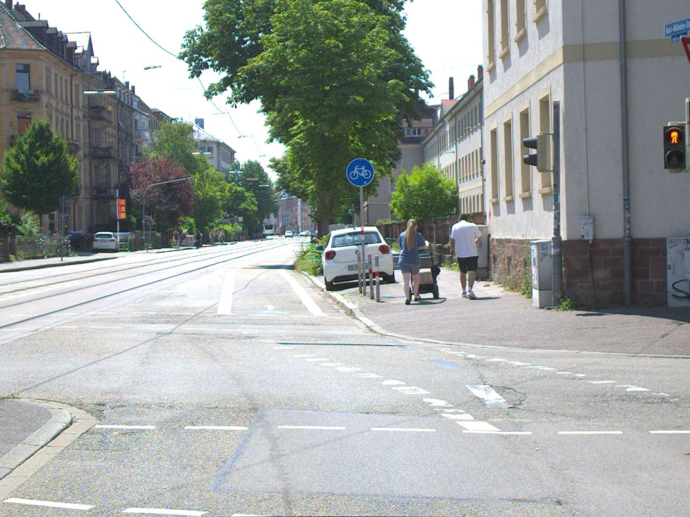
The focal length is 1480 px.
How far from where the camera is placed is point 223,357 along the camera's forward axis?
56.5 feet

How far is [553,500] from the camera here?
337 inches

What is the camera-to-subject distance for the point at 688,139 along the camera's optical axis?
18.9 metres

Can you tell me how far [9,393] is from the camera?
1326 centimetres

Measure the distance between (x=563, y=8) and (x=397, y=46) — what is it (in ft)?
114

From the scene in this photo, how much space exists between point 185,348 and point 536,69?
11671 millimetres

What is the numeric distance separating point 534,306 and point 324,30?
28.0 m

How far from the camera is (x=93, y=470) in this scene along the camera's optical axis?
372 inches

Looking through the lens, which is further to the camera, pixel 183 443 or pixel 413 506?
pixel 183 443

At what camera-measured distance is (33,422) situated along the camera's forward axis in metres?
11.0

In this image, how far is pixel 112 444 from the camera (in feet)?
34.7

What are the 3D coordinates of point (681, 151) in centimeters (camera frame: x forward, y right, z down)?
(2275, 516, -163)

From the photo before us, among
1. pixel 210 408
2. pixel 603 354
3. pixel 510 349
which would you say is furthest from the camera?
pixel 510 349

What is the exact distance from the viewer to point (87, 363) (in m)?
16.5

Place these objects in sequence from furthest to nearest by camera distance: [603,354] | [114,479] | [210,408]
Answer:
[603,354] > [210,408] > [114,479]

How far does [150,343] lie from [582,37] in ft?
28.4

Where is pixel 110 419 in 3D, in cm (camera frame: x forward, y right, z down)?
(1169, -186, 127)

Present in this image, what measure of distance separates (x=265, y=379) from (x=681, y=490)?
639 cm

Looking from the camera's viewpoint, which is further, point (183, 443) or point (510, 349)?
point (510, 349)

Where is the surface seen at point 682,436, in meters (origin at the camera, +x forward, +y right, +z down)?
(11.06, 2.52, 1.32)

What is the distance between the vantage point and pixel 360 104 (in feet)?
167

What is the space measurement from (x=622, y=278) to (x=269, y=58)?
121ft

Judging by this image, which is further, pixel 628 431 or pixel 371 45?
pixel 371 45
